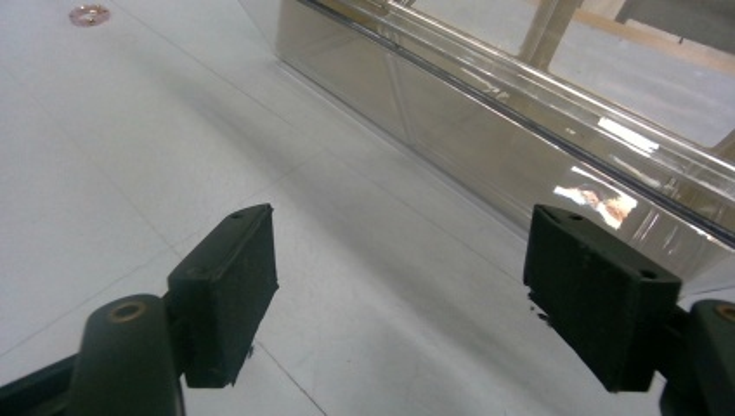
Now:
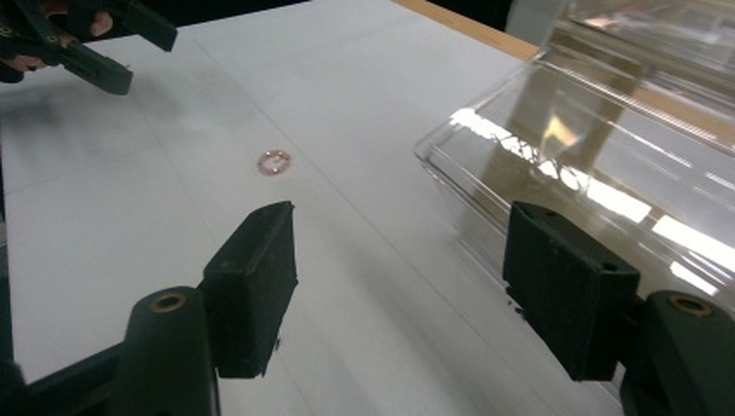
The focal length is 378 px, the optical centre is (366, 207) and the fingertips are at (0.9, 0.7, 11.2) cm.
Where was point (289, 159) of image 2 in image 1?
[107, 12]
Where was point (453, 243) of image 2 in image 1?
[273, 66]
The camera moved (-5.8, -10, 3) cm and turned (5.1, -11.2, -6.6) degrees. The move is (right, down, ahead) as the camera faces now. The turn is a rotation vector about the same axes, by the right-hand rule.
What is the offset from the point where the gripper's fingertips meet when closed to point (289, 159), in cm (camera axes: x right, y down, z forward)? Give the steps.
Same point in image 1: (107, 12)
Lens distortion: small
Without the rotation = (107, 12) rotated by (-5.1, 11.2, 6.6) degrees = (230, 49)
Shift in y = 49 − 159 = -110 px
Pixels from centre = 49 − 207 = -158 px
Depth = (focal length × move down − pixels from centre × move ahead) ÷ shift = (378 × (-10) − (-158) × 3) ÷ (-110) = (-3780 − (-474)) ÷ (-110) = -3306 ÷ (-110) = 30.1 cm
Right of the camera = (x − centre x) × depth ÷ focal length = (289 − 366) × 30.1 ÷ 378 = -6.1 cm
Down from the camera = (y − centre y) × depth ÷ focal length = (159 − 207) × 30.1 ÷ 378 = -3.8 cm
Offset = (right, down, depth) − fingertips = (-6.1, -3.8, 30.1) − (0.9, 0.7, 11.2) = (-7.0, -4.5, 18.9) cm
Would the fingertips close on that exact spot? no
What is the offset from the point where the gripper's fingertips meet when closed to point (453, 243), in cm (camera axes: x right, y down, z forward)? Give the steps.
Same point in image 1: (273, 66)
Lens distortion: small
Without the rotation = (273, 66) rotated by (-5.1, 11.2, 6.6) degrees = (364, 101)
Shift in y = 101 − 243 = -142 px
Pixels from centre = 101 − 207 = -106 px
Depth = (focal length × move down − pixels from centre × move ahead) ÷ shift = (378 × (-10) − (-106) × 3) ÷ (-142) = (-3780 − (-318)) ÷ (-142) = -3462 ÷ (-142) = 24.4 cm
Right of the camera = (x − centre x) × depth ÷ focal length = (453 − 366) × 24.4 ÷ 378 = 5.6 cm
Down from the camera = (y − centre y) × depth ÷ focal length = (243 − 207) × 24.4 ÷ 378 = 2.3 cm
Offset = (right, down, depth) − fingertips = (5.6, 2.3, 24.4) − (0.9, 0.7, 11.2) = (4.7, 1.6, 13.2) cm
Would the fingertips close on that exact spot? no
